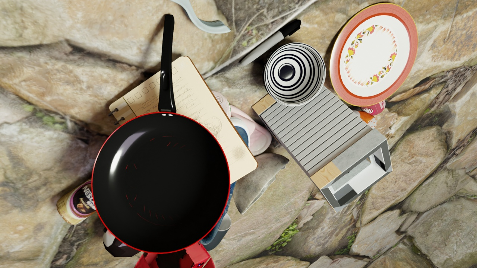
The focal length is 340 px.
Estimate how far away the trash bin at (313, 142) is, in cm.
71.6
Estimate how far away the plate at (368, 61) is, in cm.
77.0
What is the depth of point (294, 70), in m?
0.642
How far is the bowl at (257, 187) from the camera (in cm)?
84.3
